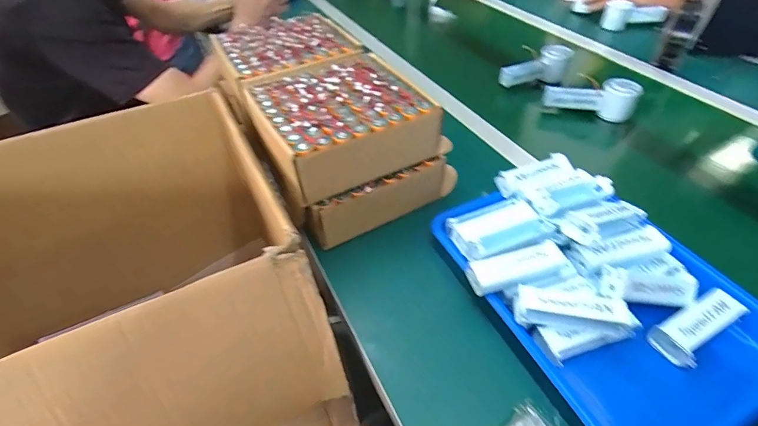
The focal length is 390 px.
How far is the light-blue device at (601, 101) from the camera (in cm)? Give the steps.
Opposite edges: (544, 87), (635, 109)
True size ≈ 17.4 cm
Size in the image = √((635 − 544)² + (109 − 87)²) = 94 px
Distance = focal length × true size ÷ size in the image = 390 × 17.4 ÷ 94 = 72.2 cm
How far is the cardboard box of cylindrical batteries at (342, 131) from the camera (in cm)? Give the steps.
Opposite edges: (277, 168), (439, 105)
True size ≈ 23.2 cm
Size in the image = √((439 − 277)² + (168 − 105)²) = 174 px
Distance = focal length × true size ÷ size in the image = 390 × 23.2 ÷ 174 = 52.0 cm
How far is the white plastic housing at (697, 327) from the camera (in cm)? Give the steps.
Opposite edges: (726, 292), (663, 356)
True size ≈ 9.3 cm
Size in the image = √((726 − 663)² + (356 − 292)²) = 90 px
Distance = focal length × true size ÷ size in the image = 390 × 9.3 ÷ 90 = 40.3 cm
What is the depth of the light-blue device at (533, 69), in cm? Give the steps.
Opposite edges: (499, 69), (568, 63)
True size ≈ 14.2 cm
Size in the image = √((568 − 499)² + (69 − 63)²) = 69 px
Distance = focal length × true size ÷ size in the image = 390 × 14.2 ÷ 69 = 80.3 cm
